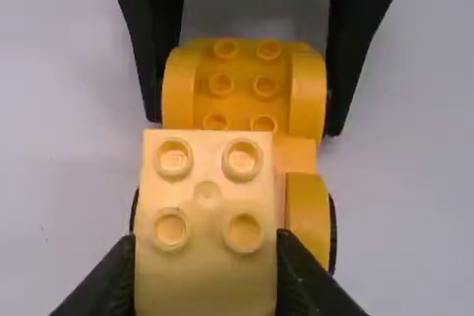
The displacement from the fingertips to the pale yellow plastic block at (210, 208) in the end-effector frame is 1 millimetre right, 14 millimetres up and 0 millimetres back.
